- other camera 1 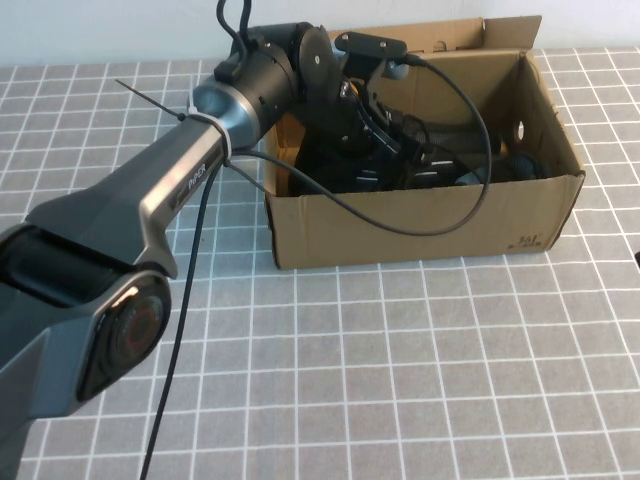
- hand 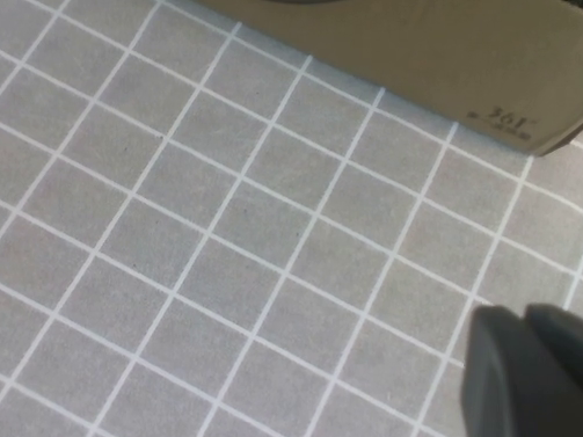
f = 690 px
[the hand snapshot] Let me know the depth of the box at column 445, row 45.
0.379 m
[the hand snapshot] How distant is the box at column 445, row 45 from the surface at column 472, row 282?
0.129 m
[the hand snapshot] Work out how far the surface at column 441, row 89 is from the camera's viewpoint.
0.406 m
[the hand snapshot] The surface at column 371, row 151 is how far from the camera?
0.410 m
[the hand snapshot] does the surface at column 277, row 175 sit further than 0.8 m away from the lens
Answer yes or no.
no
